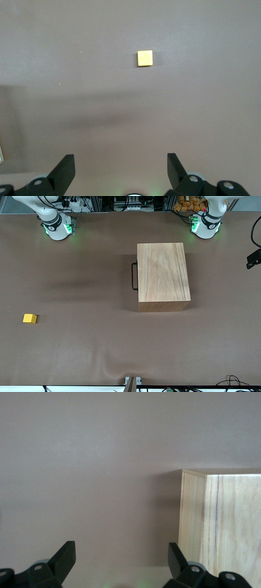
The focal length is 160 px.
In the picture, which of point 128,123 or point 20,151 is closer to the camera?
point 128,123

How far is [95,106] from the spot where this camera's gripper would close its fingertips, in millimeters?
486

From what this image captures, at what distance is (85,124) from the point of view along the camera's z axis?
0.647m

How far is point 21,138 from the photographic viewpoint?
2.210 feet

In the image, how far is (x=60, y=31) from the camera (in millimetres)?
582

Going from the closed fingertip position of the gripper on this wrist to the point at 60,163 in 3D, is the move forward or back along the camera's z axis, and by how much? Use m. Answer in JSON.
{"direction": "back", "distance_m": 0.025}

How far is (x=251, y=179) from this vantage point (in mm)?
658

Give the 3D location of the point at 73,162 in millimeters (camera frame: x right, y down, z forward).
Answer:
(-58, 64, 156)

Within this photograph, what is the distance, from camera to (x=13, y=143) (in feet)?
2.227

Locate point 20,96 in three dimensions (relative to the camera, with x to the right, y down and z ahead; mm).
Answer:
(-451, -8, 637)

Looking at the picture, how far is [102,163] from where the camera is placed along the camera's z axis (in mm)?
677

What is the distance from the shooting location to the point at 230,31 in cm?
55.5

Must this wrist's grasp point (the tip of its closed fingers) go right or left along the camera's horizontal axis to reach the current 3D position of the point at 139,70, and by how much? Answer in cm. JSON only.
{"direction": "right", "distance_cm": 4.2}

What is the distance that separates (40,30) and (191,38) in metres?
0.557

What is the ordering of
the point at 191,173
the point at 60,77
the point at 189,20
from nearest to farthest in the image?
the point at 189,20 → the point at 60,77 → the point at 191,173

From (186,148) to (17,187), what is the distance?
0.780 m

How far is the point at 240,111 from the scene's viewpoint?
23.88 inches

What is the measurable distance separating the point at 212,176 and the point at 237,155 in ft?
0.453

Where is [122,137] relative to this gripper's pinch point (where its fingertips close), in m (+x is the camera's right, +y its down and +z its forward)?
(-0.028, 0.100, 0.487)

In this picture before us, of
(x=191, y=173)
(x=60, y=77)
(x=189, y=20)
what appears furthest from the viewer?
(x=191, y=173)

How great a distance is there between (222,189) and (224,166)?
0.692 m

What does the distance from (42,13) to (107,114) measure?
17.54 inches

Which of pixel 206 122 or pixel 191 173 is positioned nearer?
pixel 206 122

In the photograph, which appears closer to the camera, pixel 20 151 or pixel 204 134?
pixel 204 134

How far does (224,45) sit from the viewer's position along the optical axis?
56.5 centimetres

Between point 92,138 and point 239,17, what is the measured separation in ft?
2.334

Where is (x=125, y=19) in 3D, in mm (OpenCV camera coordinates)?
(-22, -286, 564)
